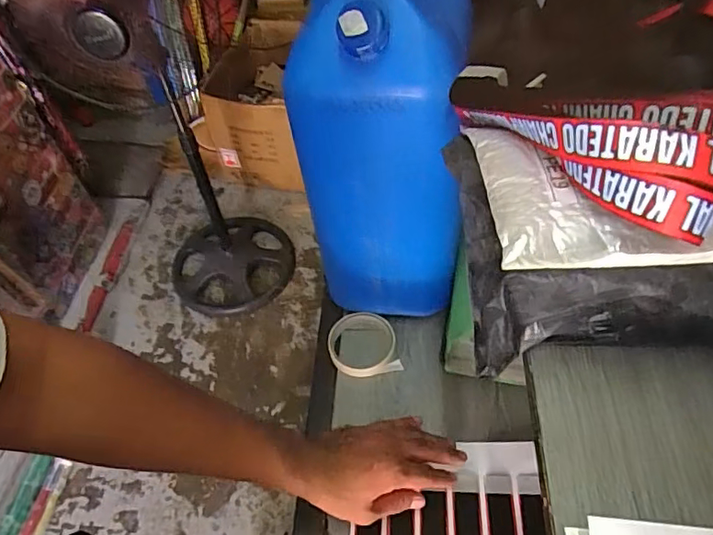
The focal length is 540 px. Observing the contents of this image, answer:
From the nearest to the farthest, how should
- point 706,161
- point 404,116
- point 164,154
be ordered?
point 706,161 < point 404,116 < point 164,154

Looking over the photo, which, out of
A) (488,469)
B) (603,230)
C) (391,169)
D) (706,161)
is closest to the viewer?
(706,161)

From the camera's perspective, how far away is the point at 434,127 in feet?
1.587

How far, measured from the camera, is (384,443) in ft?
1.752

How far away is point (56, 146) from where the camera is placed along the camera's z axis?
1.707 metres

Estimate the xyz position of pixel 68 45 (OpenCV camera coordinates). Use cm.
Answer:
(-58.6, -45.1, 109.6)

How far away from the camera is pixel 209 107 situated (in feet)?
6.688

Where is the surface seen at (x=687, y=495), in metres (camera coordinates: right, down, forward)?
(0.189, 0.130, 0.307)

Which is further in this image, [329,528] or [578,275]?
[329,528]

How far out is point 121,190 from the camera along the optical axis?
2.174m

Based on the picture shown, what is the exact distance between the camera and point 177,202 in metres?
2.176

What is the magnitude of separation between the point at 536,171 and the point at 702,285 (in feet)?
0.371

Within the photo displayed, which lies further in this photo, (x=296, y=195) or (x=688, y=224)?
(x=296, y=195)

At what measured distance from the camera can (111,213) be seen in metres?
2.101

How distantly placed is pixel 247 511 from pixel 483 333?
1242mm

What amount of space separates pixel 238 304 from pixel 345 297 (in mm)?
1071

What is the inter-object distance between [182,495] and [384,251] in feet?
3.623

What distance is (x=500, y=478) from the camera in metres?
0.592

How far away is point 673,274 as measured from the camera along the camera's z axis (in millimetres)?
301

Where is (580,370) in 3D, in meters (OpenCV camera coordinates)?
(0.149, 0.069, 0.360)

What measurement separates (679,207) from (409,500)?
413 millimetres

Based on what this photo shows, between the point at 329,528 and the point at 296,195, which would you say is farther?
the point at 296,195

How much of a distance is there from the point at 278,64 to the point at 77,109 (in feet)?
2.803
